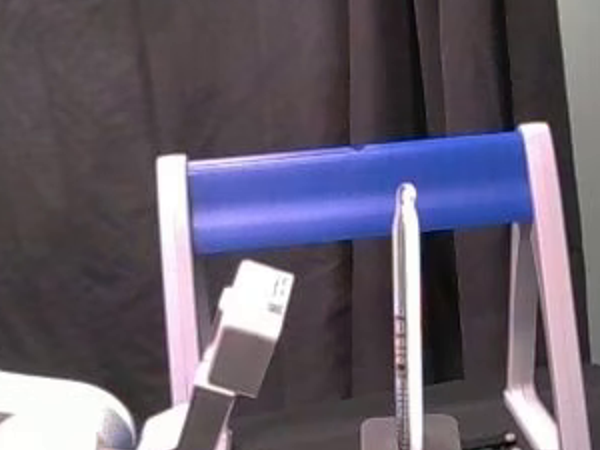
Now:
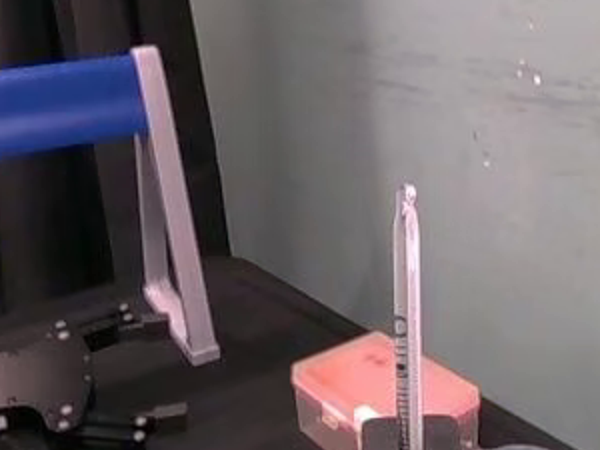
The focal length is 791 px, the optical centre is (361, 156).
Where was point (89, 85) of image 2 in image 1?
[472, 164]
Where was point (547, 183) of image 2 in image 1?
out of view
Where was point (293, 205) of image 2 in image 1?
out of view
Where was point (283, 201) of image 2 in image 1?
out of view
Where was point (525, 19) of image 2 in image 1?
out of view
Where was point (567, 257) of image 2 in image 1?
out of view
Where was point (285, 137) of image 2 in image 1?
out of view
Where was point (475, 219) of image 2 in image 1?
out of view
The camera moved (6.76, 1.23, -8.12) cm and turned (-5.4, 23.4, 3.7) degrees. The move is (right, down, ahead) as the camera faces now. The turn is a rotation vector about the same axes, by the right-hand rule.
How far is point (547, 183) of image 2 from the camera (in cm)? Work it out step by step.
In image 1: out of view, so can't triangulate
Estimated depth ≈ 88.8 cm
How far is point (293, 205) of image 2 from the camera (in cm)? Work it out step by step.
In image 1: out of view, so can't triangulate
Estimated depth ≈ 139.4 cm
